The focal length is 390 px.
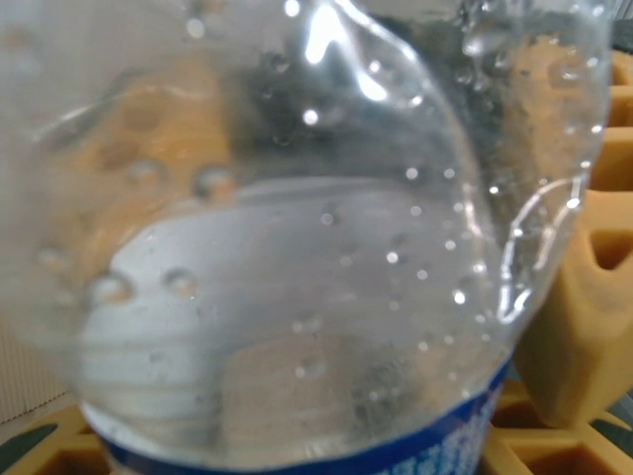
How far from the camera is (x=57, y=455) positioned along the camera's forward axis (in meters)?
0.057

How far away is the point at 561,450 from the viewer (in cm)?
5.5

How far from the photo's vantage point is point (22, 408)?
1.476 feet

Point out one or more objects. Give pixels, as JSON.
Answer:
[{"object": "blue label band", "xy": [415, 458]}, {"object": "clear bottle", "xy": [298, 248]}]
